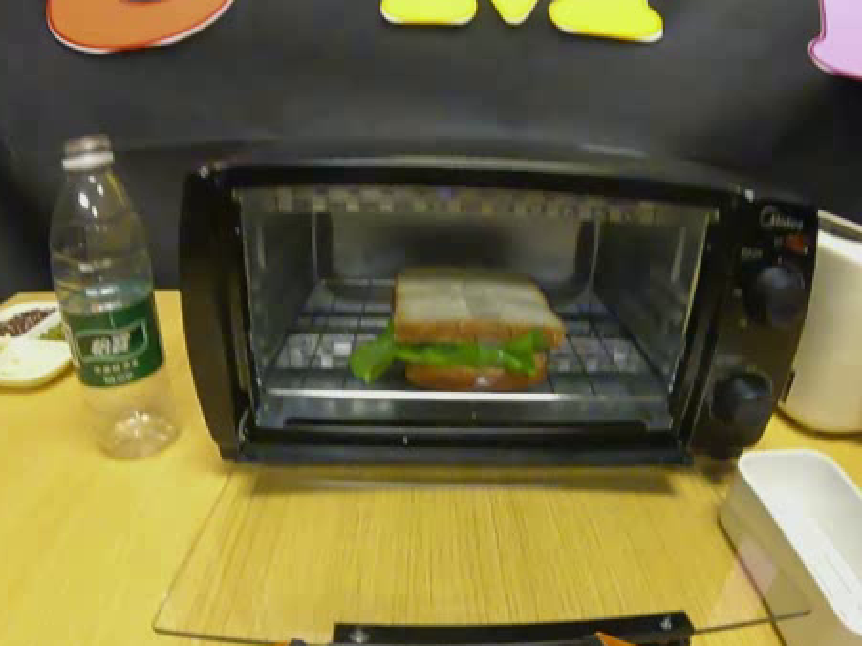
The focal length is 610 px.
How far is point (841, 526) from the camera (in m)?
0.275
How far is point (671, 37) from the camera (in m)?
0.567
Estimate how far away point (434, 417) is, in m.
0.333
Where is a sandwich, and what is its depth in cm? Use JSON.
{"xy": [471, 335], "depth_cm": 33.9}
